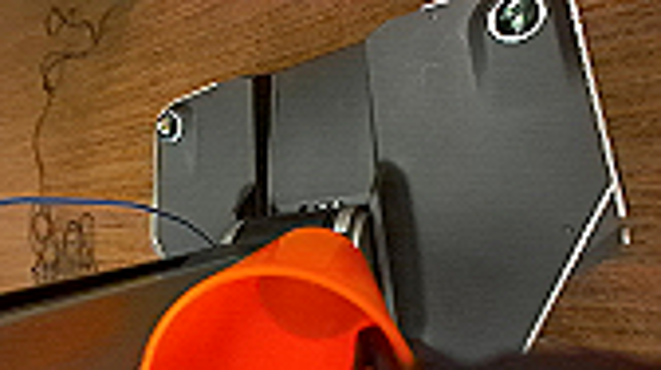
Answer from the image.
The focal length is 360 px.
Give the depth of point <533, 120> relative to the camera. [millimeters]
around 378 mm

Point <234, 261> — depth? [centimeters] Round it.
around 27 cm

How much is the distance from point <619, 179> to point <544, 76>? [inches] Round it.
around 6 in

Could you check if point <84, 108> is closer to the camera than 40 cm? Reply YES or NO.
NO

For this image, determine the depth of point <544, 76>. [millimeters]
around 376 mm

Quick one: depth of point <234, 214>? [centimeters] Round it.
around 55 cm

